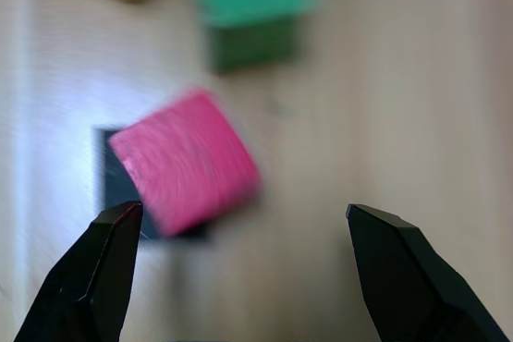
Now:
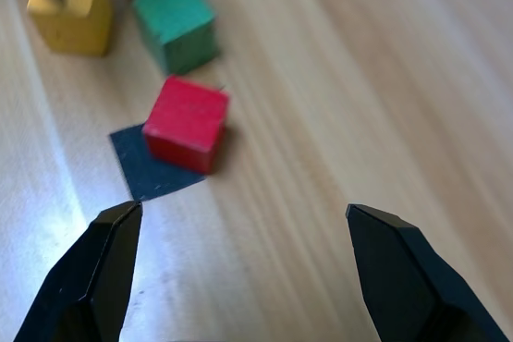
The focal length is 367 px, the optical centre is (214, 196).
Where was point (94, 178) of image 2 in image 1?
[64, 185]
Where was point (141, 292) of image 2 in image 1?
out of view
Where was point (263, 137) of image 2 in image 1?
[310, 200]
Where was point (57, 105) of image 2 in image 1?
[46, 62]
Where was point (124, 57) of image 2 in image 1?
[157, 17]
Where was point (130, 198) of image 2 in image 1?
hidden
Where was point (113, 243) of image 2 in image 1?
on the gripper
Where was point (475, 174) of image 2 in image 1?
out of view
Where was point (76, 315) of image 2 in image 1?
on the gripper
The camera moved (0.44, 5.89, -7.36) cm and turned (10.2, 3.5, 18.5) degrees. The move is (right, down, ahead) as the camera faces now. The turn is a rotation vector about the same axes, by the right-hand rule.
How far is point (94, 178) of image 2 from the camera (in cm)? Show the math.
Match in image 1: (64, 185)
Lens distortion: small
Corrected for the turn = (64, 185) rotated by (-10.2, -3.5, -18.5) degrees = (49, 305)
Disparity in y = 305 - 178 = 127 px
Pixels from centre = 305 - 196 = 109 px
Depth = (focal length · move down - pixels from centre · move ahead) / disparity = (367 · 5.89 - 109 · (-7.36)) / 127 = (2161.63 - (-802.24)) / 127 = 2963.87 / 127 = 23.3 cm
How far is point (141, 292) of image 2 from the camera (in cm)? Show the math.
Match in image 1: out of view, so can't triangulate
Depth ≈ 21.3 cm
